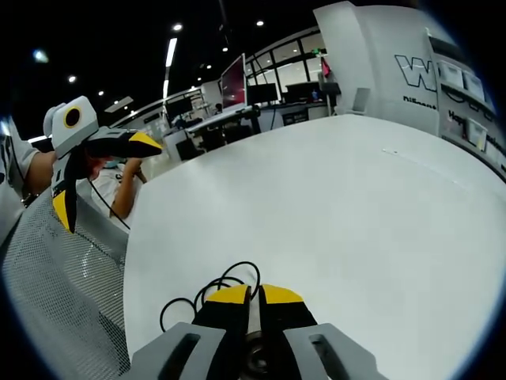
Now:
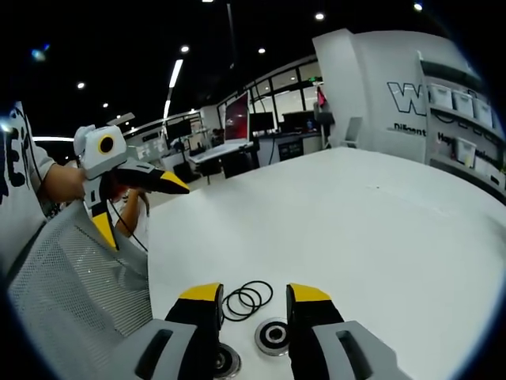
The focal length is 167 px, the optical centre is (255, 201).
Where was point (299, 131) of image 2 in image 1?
[304, 101]
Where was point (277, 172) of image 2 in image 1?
[279, 136]
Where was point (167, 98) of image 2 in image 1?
[165, 78]
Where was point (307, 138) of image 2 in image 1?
[312, 107]
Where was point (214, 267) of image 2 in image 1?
[195, 245]
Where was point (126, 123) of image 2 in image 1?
[125, 107]
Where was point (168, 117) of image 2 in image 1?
[168, 97]
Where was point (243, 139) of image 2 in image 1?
[241, 104]
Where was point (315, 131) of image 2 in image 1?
[320, 102]
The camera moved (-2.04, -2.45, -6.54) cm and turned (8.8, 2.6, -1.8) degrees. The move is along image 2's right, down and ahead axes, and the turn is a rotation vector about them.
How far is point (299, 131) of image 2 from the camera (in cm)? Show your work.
Same point in image 1: (304, 101)
Lens distortion: too large to triangulate
Depth ~ 219.2 cm
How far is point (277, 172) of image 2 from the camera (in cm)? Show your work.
Same point in image 1: (279, 136)
Lens distortion: small
With the camera's turn undone = (279, 136) rotated by (-8.8, -2.6, 1.8) degrees = (272, 165)
Shift in y = 165 - 172 = -7 px, too small to triangulate
Depth ~ 64.5 cm
